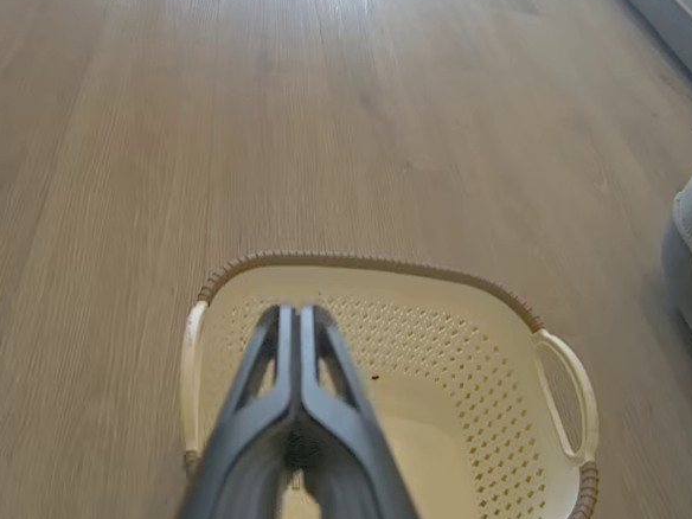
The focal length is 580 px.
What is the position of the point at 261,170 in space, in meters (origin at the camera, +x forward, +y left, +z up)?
(0.779, 0.117, 0.122)

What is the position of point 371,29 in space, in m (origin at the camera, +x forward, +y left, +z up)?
(1.098, -0.046, 0.441)

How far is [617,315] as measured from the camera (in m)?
0.770

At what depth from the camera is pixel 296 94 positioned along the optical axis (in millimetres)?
910

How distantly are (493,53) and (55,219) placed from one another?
2.893ft

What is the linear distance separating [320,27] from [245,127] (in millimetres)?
347

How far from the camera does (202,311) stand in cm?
43.5

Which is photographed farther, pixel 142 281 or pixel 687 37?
pixel 687 37

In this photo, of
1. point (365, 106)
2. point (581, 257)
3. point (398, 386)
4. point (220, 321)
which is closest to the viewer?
point (220, 321)

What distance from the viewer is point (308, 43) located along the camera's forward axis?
1.017 metres

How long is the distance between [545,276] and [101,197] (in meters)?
0.577

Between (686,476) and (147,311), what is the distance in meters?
0.601

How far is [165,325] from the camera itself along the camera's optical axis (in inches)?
23.46

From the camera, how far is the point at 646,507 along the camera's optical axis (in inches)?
23.62

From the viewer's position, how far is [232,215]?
0.717 meters

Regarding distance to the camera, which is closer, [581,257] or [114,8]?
[581,257]

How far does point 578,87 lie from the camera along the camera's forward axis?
1.153m

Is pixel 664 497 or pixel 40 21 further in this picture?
pixel 40 21

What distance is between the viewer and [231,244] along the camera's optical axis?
2.247ft

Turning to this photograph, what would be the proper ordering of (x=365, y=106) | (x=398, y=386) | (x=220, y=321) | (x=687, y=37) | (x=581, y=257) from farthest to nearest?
(x=687, y=37)
(x=365, y=106)
(x=581, y=257)
(x=398, y=386)
(x=220, y=321)

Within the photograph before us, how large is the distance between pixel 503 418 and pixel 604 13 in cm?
127.4

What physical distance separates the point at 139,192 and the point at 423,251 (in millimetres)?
366

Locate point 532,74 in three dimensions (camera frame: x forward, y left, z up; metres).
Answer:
(1.139, -0.360, 0.363)
